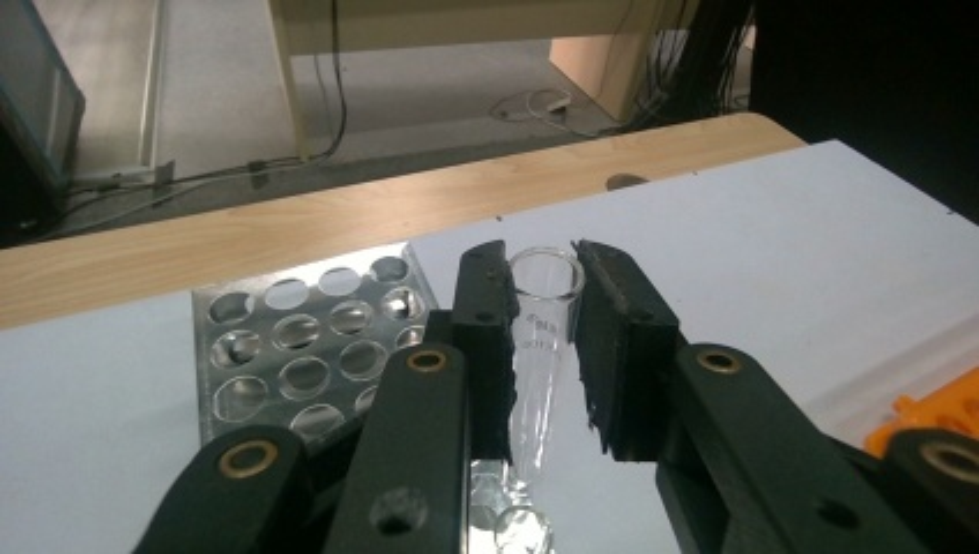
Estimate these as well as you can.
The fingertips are 0.17 m off the table.
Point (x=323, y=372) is 0.07 m above the table.
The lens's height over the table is 0.25 m.
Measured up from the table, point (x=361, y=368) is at 0.07 m.
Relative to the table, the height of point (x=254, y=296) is 0.07 m.
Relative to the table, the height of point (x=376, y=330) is 0.07 m.
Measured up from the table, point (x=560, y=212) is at 0.00 m.
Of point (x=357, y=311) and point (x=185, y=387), point (x=185, y=387) is lower.
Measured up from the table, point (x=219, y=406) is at 0.07 m.
